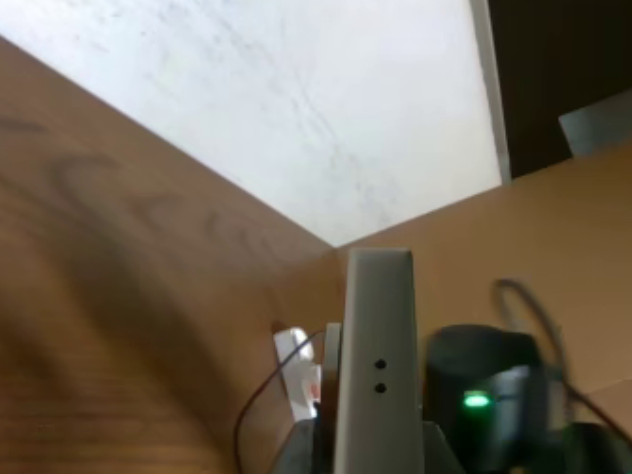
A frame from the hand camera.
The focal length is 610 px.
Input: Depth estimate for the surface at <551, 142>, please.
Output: Roughly 1101 millimetres from the viewpoint.
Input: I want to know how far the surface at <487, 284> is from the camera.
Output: I'd say 1102 millimetres.
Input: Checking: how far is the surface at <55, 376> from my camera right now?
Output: I'd estimate 424 millimetres.
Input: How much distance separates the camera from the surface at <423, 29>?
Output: Estimated at 617 millimetres.
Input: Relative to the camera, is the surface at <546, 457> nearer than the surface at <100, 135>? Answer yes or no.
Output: yes
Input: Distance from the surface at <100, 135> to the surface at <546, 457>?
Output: Straight line: 467 millimetres.
